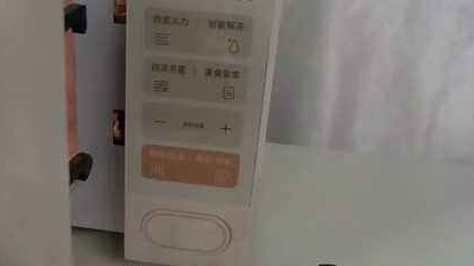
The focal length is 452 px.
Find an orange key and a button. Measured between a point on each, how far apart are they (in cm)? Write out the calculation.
Orange key: pixel (189, 165), depth: about 26.9 cm
Button: pixel (185, 232), depth: about 28.6 cm
Gap across the image: about 4.4 cm
Depth gap = 28.6 - 26.9 = 1.7 cm
Total distance = sqrt(gap across the image^2 + depth gap^2) = sqrt(4.4^2 + 1.7^2) = 4.7 cm
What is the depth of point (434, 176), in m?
0.494
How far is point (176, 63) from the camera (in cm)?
24.9
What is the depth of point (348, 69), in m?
0.589
